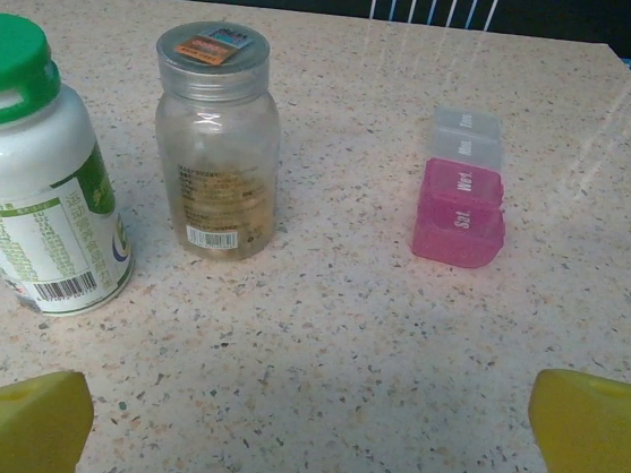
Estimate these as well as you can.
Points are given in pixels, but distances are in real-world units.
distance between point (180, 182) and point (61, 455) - 0.11 m
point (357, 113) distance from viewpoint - 0.31 m
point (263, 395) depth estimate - 0.17 m
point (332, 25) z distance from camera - 0.40 m
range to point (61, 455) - 0.08 m
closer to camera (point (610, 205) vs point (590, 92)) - point (610, 205)
